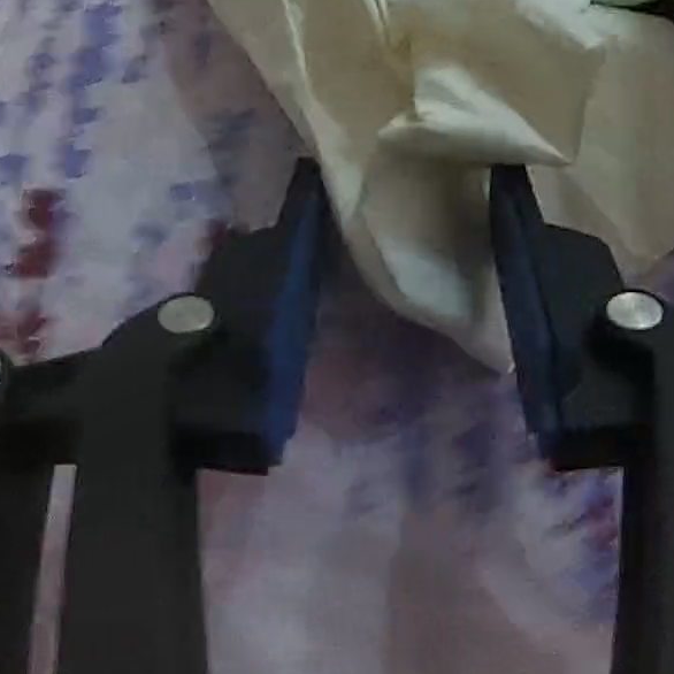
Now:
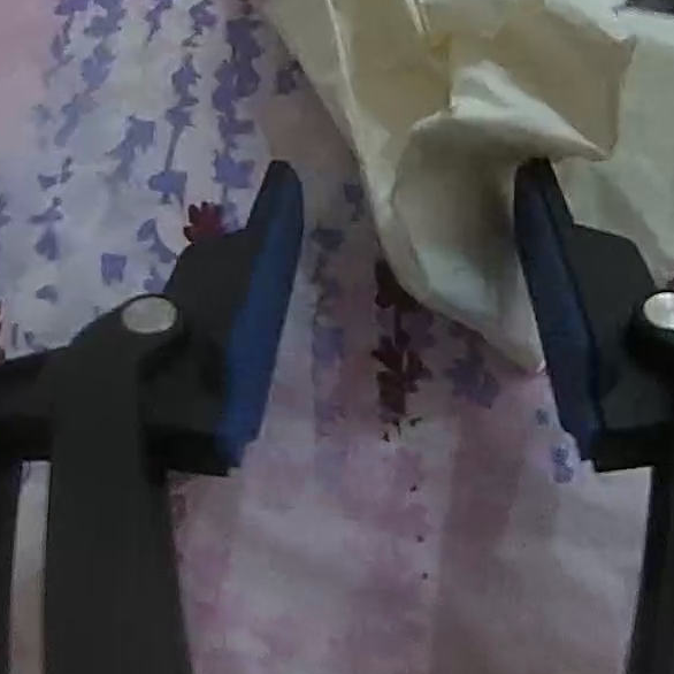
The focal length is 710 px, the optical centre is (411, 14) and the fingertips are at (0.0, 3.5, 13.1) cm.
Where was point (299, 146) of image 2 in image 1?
[138, 138]
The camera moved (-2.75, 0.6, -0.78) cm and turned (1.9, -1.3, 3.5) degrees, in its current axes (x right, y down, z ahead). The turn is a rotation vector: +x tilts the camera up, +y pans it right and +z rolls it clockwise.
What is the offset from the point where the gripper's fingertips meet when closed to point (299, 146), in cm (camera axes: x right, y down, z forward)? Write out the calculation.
In image 1: (138, 138)
Lens distortion: too large to triangulate
Depth by eye ≈ 14.0 cm
Right of the camera = (x - centre x) * depth / focal length = (299 - 411) * 14.0 / 710 = -2.2 cm
Down from the camera = (y - centre y) * depth / focal length = (146 - 14) * 14.0 / 710 = 2.6 cm
From the fingertips = (right, down, depth) - fingertips = (-2.2, 2.6, 14.0) - (0.0, 3.5, 13.1) = (-2.2, -0.9, 0.9) cm
Would the fingertips close on that exact spot? maybe
